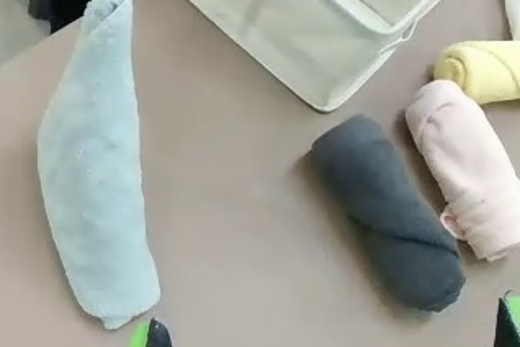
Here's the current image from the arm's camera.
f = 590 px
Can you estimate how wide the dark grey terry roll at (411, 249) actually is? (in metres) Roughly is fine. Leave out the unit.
0.07
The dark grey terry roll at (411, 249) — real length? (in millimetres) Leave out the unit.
207
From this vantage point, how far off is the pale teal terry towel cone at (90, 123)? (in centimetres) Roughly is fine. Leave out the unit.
41
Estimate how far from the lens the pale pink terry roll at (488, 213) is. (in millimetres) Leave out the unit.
614
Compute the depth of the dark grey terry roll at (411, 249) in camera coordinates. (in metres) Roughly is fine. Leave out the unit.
0.55
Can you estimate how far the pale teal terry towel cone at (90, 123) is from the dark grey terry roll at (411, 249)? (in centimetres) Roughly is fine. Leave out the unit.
32
